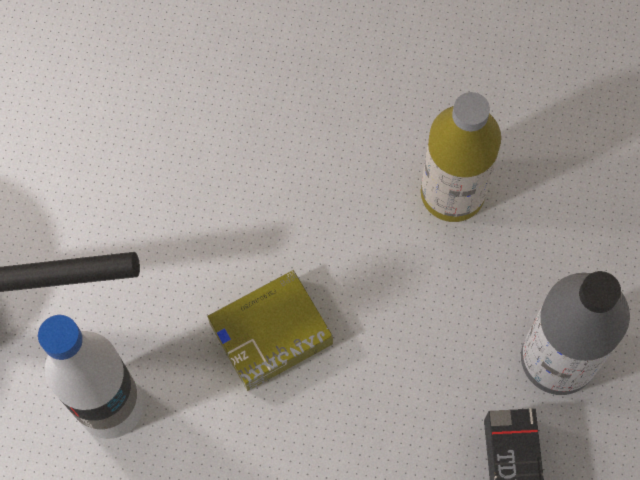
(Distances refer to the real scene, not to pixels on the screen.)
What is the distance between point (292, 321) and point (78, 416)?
21.0 cm

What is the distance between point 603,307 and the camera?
962 mm

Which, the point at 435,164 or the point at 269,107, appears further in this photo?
the point at 269,107

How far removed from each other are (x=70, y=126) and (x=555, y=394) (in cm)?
53.4

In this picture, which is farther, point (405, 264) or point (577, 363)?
point (405, 264)

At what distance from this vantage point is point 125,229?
1203 millimetres

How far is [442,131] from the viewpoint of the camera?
1078mm

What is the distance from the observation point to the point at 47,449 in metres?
1.129

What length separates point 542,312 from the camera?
3.392 feet

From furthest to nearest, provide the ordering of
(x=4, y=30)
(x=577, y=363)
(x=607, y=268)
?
(x=4, y=30), (x=607, y=268), (x=577, y=363)

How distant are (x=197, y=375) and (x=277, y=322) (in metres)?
0.089

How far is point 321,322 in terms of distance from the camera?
1139 mm

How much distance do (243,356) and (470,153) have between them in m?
0.271

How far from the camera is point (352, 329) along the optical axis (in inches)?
45.87

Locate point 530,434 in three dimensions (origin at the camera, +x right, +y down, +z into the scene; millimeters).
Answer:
(182, 168, 1088)

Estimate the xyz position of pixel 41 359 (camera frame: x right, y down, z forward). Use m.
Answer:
(-0.256, 0.110, 1.159)

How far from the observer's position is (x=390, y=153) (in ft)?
4.028
